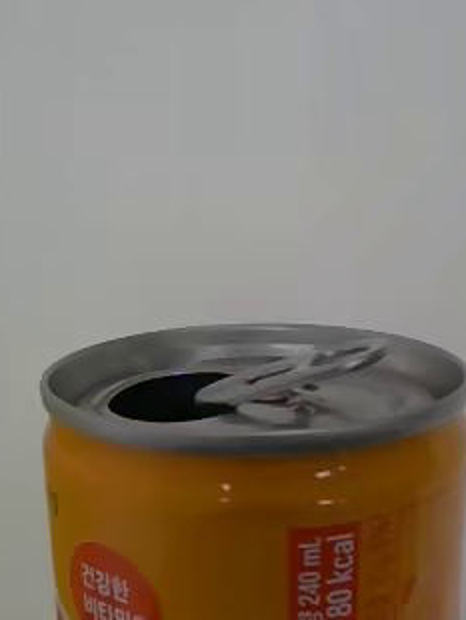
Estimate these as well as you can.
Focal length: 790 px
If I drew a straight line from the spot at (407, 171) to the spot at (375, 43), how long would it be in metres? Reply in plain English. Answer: Straight-line distance, the spot at (407, 171) to the spot at (375, 43): 0.045 metres.
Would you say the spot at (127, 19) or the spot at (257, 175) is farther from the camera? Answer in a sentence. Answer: Between the spot at (127, 19) and the spot at (257, 175), the more distant from the lens is the spot at (127, 19).
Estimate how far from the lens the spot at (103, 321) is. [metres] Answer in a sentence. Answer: The distance between the lens and the spot at (103, 321) is 0.281 metres.
